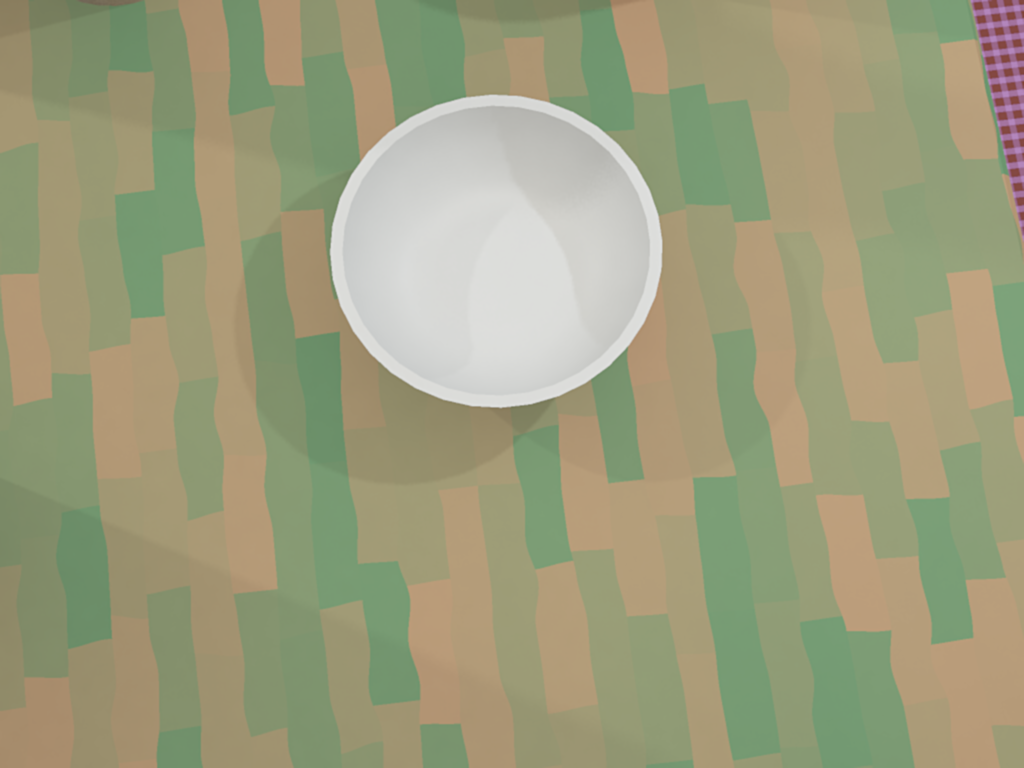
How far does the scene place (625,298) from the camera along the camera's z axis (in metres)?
0.464

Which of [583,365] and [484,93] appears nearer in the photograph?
[583,365]

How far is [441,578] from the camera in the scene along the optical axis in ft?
1.510

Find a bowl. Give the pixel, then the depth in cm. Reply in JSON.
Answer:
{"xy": [496, 251], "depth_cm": 48.0}

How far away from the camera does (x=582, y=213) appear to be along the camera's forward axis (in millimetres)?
479

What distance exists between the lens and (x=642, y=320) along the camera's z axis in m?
0.453

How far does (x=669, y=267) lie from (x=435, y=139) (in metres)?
0.071

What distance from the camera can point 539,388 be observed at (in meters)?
0.450

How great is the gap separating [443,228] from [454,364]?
39mm

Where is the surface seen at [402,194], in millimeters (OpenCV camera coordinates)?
(-29, -50, 476)

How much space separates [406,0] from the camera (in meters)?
0.505

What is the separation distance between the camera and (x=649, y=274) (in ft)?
1.497

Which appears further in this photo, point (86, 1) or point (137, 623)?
point (86, 1)

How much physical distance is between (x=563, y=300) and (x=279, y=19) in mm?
114

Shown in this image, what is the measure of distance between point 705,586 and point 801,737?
4.4 cm

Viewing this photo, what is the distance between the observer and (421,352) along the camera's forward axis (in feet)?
1.530

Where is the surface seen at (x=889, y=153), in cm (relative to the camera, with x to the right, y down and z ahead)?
(10.2, -6.2, 49.2)
